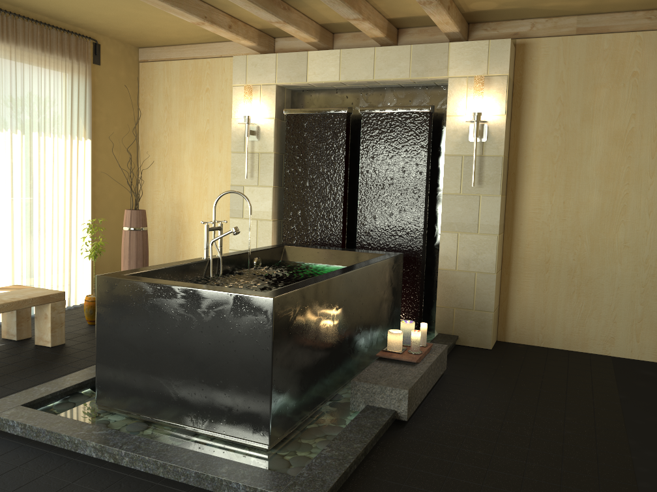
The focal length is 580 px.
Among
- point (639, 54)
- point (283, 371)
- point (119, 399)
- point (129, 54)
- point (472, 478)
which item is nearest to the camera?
point (472, 478)

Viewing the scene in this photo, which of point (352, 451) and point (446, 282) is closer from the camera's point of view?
point (352, 451)

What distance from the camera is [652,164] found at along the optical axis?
4.36m

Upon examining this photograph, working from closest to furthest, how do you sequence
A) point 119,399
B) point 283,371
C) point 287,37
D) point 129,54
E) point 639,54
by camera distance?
point 283,371 < point 119,399 < point 639,54 < point 287,37 < point 129,54

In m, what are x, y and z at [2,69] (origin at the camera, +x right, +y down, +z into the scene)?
(-2.67, -1.45, 4.71)

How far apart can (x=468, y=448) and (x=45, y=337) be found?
3.13 m

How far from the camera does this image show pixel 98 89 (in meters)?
5.70

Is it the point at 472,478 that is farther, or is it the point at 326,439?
the point at 326,439

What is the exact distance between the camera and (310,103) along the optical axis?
5.40 metres

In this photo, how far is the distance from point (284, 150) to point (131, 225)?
5.10ft

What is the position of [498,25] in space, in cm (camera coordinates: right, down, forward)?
(139, -181, 470)

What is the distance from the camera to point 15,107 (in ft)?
15.9

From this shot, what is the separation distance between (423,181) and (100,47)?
3.47 meters

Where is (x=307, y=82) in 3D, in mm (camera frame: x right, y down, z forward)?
(-181, -1438, 5063)

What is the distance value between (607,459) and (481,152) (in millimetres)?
2475

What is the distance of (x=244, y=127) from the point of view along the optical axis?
5.36 m

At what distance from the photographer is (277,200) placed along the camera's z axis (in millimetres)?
5392

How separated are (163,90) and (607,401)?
16.4 ft

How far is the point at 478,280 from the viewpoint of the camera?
15.2 feet

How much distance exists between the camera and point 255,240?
541cm

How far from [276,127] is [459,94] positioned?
5.49ft

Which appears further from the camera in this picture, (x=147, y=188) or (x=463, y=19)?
(x=147, y=188)

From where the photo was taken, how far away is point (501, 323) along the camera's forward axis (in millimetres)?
4901
